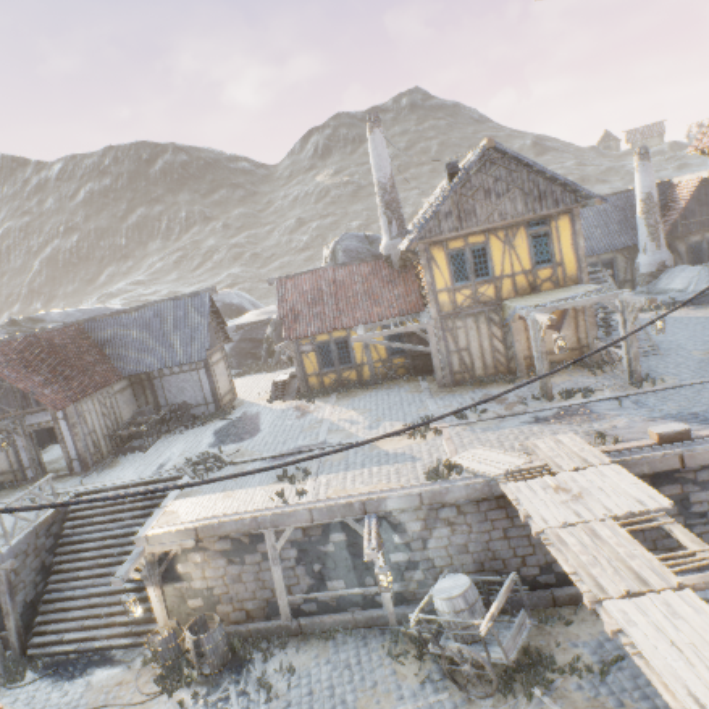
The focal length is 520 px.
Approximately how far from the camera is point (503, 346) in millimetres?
21238

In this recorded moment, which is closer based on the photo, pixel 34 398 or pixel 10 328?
pixel 34 398

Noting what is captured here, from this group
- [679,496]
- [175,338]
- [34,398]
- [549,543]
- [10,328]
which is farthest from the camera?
[10,328]

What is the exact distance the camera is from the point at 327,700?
37.8ft

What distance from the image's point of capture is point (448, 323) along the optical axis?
2110 centimetres

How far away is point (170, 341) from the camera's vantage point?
2434 centimetres

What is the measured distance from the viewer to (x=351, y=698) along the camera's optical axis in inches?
451

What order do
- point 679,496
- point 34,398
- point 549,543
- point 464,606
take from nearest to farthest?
point 549,543
point 464,606
point 679,496
point 34,398

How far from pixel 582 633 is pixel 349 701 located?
17.9ft

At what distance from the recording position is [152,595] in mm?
13830

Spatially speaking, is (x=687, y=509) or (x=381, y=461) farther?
(x=381, y=461)

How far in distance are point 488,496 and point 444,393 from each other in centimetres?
791

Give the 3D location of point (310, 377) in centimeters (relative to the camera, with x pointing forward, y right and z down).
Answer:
(2482, -221, 108)

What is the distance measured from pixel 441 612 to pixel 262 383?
2037 cm

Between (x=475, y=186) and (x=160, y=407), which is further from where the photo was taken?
(x=160, y=407)

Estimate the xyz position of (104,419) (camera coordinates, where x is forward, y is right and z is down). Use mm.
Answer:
(21693, -11076, 2835)

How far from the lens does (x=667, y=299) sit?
27751 mm

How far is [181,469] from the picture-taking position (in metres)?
18.0

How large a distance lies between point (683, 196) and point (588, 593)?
28651 millimetres

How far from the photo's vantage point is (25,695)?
1303 cm

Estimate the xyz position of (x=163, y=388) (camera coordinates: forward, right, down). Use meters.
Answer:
(24.81, -9.54, 1.67)

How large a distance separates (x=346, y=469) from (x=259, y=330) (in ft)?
77.6

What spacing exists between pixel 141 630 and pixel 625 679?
39.9 feet
